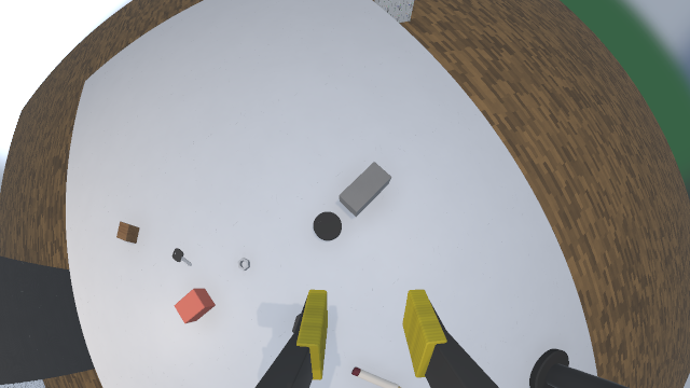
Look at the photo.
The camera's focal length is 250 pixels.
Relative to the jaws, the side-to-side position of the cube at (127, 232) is 39.4 cm left.
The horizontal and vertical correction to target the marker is 2.7 cm right and 23.5 cm down.
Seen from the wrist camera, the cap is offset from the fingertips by 3.8 cm left.
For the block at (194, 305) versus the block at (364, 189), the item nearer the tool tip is the block at (364, 189).
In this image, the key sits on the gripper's left.
